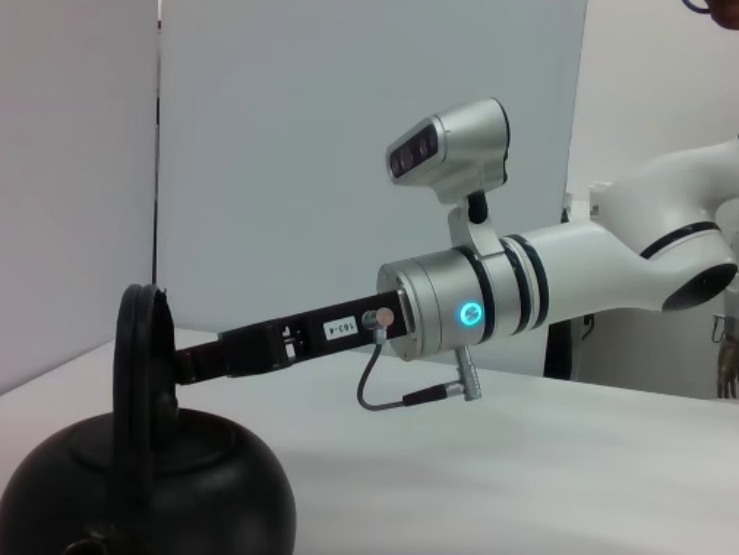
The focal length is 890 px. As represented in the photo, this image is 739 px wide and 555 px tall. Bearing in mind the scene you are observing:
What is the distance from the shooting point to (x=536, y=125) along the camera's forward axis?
0.803 m

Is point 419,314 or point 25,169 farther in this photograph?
point 25,169

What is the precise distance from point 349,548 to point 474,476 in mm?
132

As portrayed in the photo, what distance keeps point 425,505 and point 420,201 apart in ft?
1.170

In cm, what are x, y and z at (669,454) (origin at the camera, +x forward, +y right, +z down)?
(66.0, 22.0, 13.0)

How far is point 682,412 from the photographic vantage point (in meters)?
0.753

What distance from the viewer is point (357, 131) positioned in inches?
33.03

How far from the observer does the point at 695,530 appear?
1.785 feet

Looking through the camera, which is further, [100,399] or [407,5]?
[407,5]

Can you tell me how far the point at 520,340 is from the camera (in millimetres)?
839

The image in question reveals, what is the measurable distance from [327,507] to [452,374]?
29.7 centimetres

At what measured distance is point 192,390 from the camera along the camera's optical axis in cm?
72.8

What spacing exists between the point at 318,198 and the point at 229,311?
0.493 ft

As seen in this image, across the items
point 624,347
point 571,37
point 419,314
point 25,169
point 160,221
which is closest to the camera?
point 419,314

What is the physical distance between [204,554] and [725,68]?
2297 millimetres

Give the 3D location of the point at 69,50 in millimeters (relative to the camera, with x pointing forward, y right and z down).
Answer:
(724, -242, -184)

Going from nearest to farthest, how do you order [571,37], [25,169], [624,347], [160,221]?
1. [25,169]
2. [571,37]
3. [160,221]
4. [624,347]

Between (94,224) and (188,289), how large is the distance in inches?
5.64

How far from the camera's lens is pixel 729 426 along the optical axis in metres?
0.724

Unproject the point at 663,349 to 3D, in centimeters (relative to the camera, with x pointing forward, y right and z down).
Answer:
(251.6, 82.6, 20.2)

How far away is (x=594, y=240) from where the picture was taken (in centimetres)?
51.5

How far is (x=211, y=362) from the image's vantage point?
445 millimetres

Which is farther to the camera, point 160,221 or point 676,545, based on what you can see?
point 160,221
